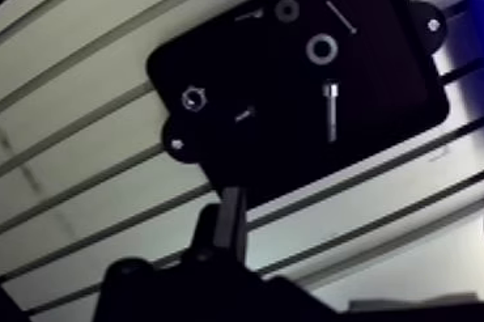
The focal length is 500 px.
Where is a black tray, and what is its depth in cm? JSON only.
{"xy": [383, 87], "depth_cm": 38.9}
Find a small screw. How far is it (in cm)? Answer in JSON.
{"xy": [243, 115], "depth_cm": 38.9}
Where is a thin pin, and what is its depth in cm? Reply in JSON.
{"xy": [342, 18], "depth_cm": 36.5}
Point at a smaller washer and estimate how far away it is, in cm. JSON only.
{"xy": [287, 12], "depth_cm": 36.4}
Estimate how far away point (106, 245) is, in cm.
44.6
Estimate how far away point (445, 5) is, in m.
0.368
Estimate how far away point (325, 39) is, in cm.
37.1
